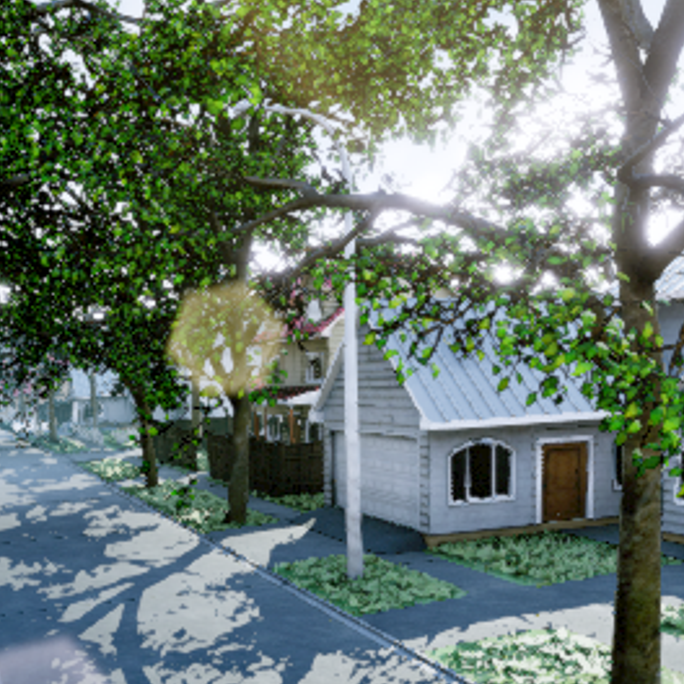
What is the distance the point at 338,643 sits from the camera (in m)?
14.3

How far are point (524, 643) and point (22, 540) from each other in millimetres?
16160

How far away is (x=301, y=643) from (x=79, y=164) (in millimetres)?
8768

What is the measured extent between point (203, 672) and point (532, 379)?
13820 mm

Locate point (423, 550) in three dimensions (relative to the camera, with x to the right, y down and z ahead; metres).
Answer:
(1.99, 5.45, 21.67)

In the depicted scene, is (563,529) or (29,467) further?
(29,467)

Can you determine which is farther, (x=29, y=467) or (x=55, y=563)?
(x=29, y=467)

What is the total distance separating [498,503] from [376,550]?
349cm

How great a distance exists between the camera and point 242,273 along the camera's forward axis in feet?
88.2

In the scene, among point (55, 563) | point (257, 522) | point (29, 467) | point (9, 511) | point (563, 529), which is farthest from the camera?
point (29, 467)

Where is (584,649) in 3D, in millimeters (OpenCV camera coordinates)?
(3847, 5092, 14069)

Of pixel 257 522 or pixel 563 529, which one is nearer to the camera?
pixel 563 529

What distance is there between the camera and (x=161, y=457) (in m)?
46.4

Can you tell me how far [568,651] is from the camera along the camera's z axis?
549 inches

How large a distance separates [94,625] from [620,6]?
12.6 meters

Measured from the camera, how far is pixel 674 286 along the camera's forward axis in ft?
84.7

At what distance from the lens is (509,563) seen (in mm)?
20001

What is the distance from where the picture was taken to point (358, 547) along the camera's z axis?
18.5m

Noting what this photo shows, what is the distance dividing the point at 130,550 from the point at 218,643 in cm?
900

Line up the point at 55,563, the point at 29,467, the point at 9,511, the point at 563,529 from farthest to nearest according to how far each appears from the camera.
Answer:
the point at 29,467, the point at 9,511, the point at 563,529, the point at 55,563

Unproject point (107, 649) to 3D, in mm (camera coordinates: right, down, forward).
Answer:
(-4139, 5496, 13716)

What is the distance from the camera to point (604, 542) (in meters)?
21.9

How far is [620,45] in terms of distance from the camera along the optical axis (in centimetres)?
1100
